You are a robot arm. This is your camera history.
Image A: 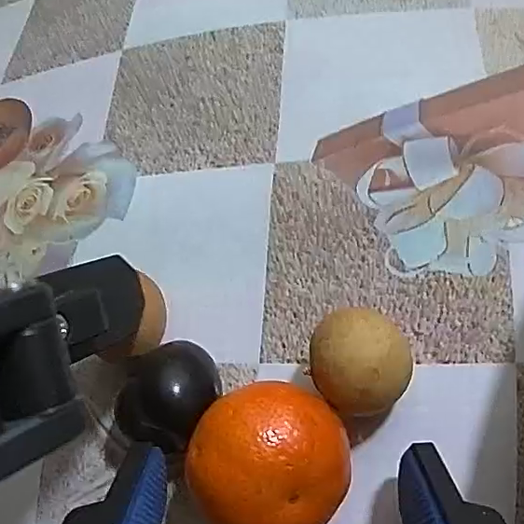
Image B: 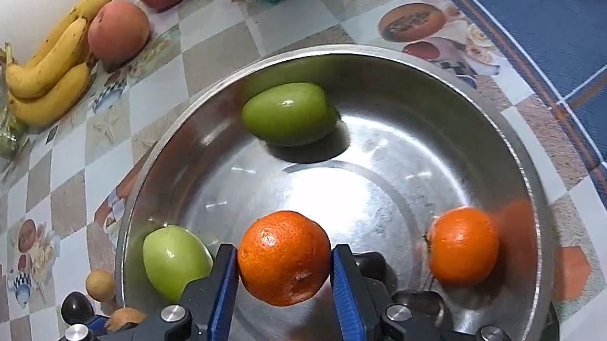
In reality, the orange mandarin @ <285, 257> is 3 cm wide.
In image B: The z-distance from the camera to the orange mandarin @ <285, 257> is 11 cm.
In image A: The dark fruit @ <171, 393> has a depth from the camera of 13 cm.
